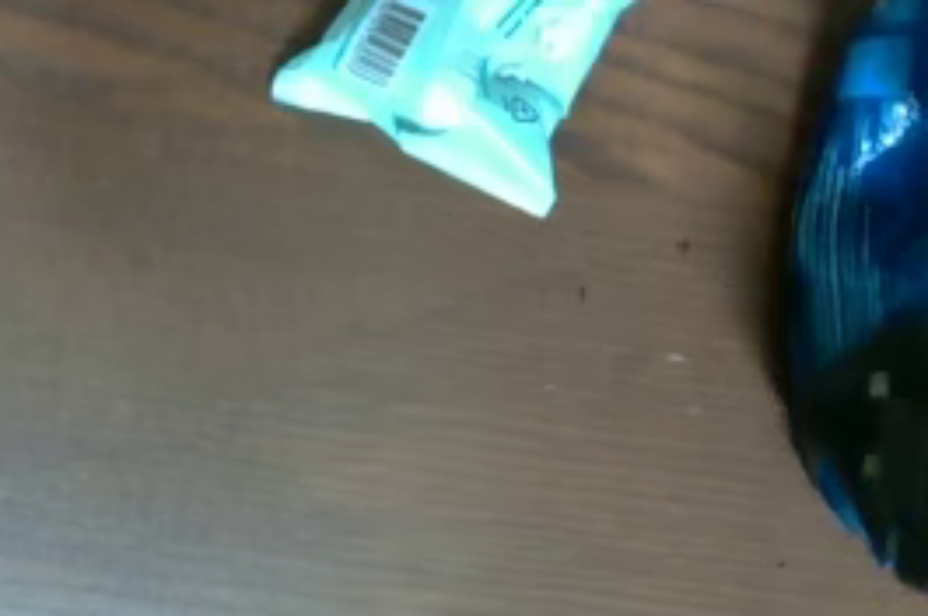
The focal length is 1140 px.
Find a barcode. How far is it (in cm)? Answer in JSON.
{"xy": [386, 40], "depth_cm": 31.0}
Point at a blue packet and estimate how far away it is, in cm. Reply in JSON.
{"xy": [884, 232], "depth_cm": 33.8}
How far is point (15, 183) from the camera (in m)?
0.32
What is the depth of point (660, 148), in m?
0.36
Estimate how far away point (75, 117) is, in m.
0.32
